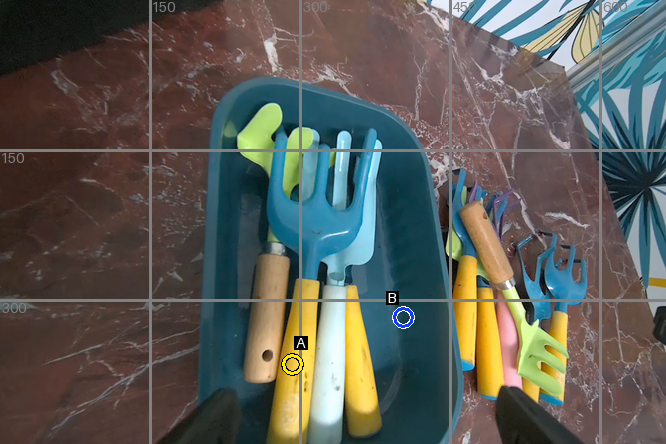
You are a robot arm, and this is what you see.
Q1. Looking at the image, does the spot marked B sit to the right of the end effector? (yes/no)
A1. yes

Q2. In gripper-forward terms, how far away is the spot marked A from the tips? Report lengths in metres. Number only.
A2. 0.064

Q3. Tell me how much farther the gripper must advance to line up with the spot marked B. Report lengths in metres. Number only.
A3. 0.134

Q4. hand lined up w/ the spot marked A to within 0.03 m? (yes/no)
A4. no

